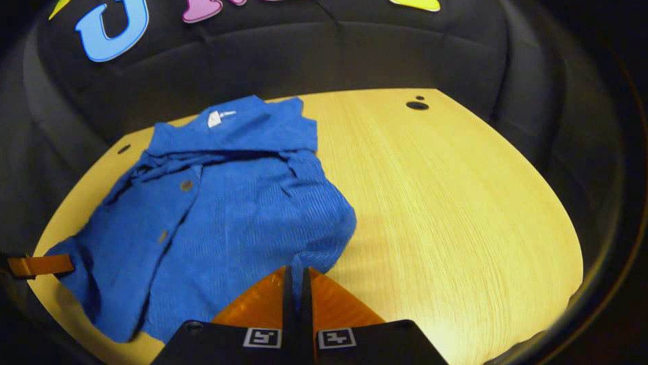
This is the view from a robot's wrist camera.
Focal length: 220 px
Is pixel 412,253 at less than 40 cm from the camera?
Yes
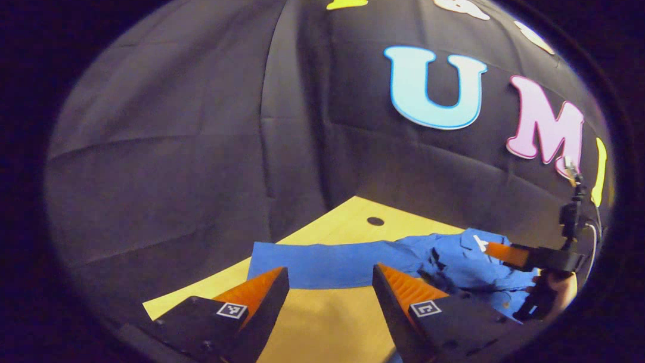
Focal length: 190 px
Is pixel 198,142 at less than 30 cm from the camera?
No
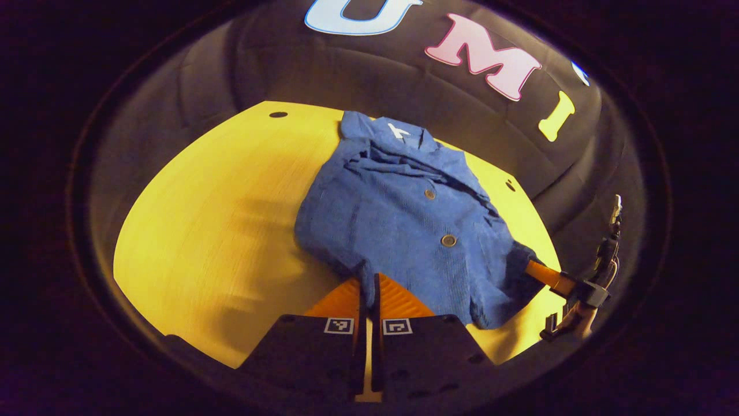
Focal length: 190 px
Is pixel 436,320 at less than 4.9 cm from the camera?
No
